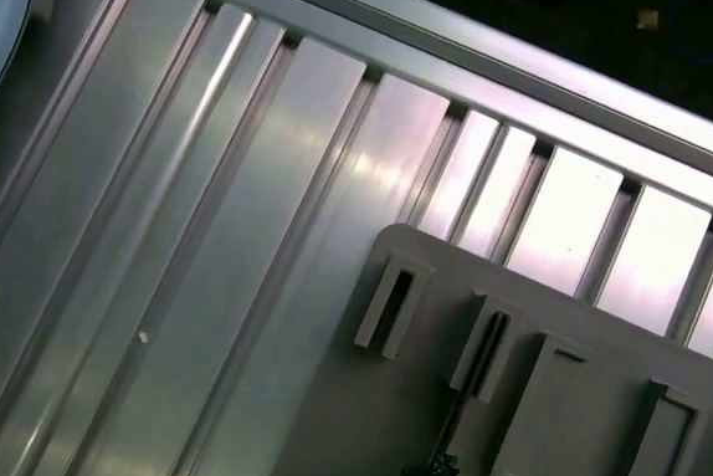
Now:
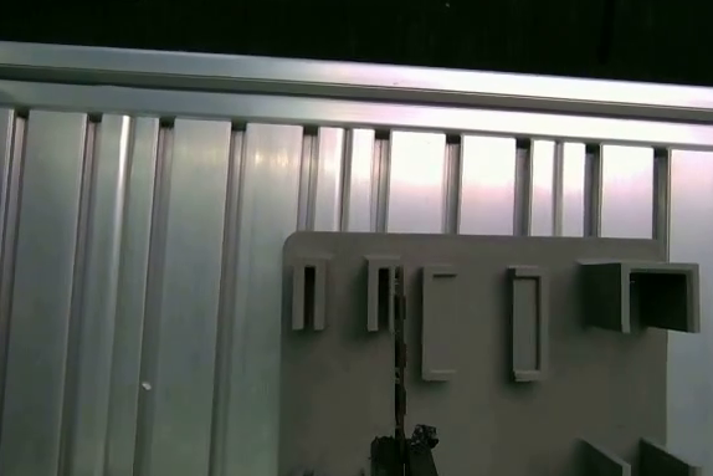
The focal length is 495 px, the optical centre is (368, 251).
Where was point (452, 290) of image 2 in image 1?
[567, 376]
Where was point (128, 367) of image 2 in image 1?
[130, 309]
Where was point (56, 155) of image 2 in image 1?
[151, 32]
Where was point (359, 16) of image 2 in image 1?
hidden
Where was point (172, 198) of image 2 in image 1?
[261, 129]
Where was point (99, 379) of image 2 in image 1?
[92, 310]
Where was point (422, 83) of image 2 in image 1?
[617, 105]
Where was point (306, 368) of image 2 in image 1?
[341, 399]
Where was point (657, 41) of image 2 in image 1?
out of view
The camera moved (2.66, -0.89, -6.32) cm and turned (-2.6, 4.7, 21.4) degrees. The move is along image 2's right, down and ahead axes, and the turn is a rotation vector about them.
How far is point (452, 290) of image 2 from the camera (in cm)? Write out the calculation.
Same point in image 1: (567, 376)
Lens distortion: small
Without the rotation = (567, 376) rotated by (2.6, -4.7, -21.4) degrees = (547, 279)
Shift in x = 547 - 452 = 95 px
Pixels from centre = 547 - 368 = 179 px
Depth = (focal length * move right - pixels from centre * move ahead) / shift = (495 * 2.66 - 179 * (-6.32)) / 95 = (1316.7 - (-1131.28)) / 95 = 2447.98 / 95 = 25.8 cm
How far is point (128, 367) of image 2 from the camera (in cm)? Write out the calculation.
Same point in image 1: (130, 309)
Lens distortion: small
Without the rotation = (130, 309) rotated by (2.6, -4.7, -21.4) degrees = (116, 382)
Shift in y = 382 - 367 = 15 px
Pixels from centre = 382 - 251 = 131 px
Depth = (focal length * move down - pixels from centre * move ahead) / shift = (495 * (-0.89) - 131 * (-6.32)) / 15 = (-440.55 - (-827.92)) / 15 = 387.37 / 15 = 25.8 cm
